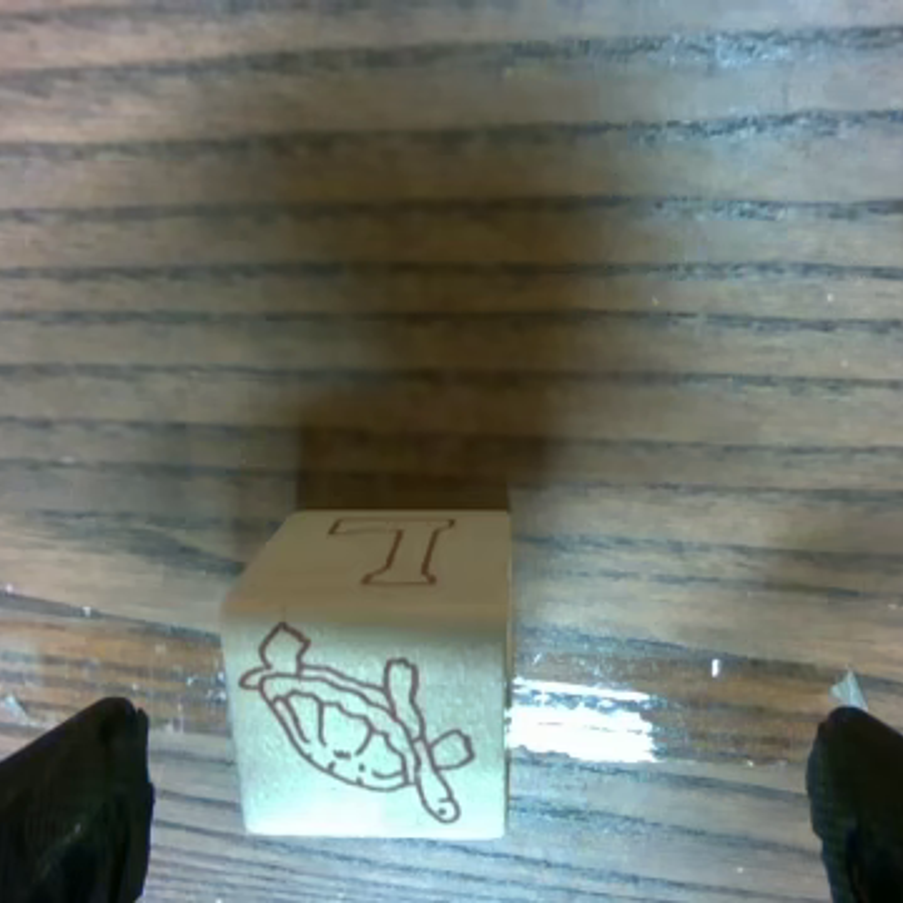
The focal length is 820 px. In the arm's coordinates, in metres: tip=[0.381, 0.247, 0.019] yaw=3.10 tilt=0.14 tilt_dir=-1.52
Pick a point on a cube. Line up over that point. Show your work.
Cube: at (369, 603)
Spot straight below the gripper: (497, 746)
Offset right in the image ≈ -0.012 m
Offset up in the image ≈ 0.023 m
Image right, in the arm's axes = (cos(yaw), sin(yaw)) = (cos(3.10), sin(3.10)) = (-0.999, 0.042)
Image up, in the arm's axes = (-sin(yaw), cos(yaw)) = (-0.042, -0.999)
Move = offset right · image right + offset up · image up = -0.012 · (-0.999, 0.042) + 0.023 · (-0.042, -0.999) = (0.011, -0.023) m
Goal = tip + move = (0.381, 0.247) + (0.011, -0.023) = (0.392, 0.224) m
Distance to move = √(0.011² + (-0.023)²) = 0.025 m
Lined up to begin with (within 0.02 m)? 0.025 ≥ 0.02, so no
